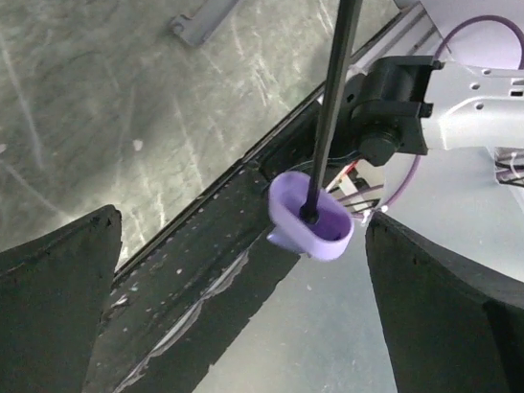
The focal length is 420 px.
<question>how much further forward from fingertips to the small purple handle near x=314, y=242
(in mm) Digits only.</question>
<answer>22</answer>
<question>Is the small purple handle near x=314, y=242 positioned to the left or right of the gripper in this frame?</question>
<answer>right</answer>
